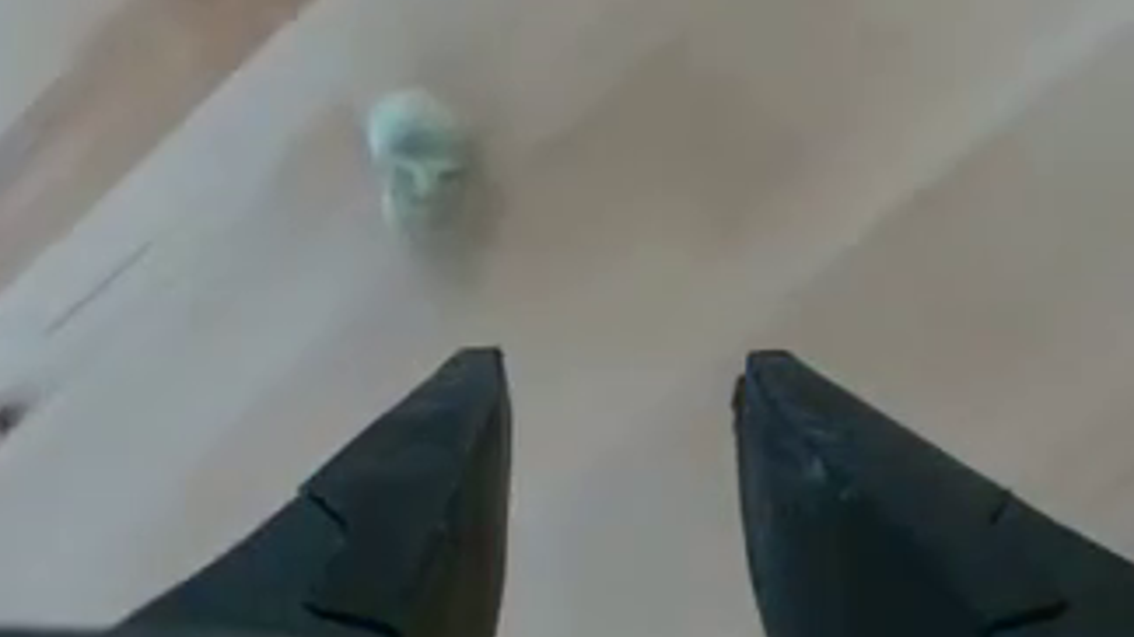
The actual length of the pale whitish trinket @ (418, 134) is close to 23 millimeters.
The physical width of the pale whitish trinket @ (418, 134) comes out to 16 millimeters.
The pale whitish trinket @ (418, 134) lies at roughly 188 millimeters from the camera.
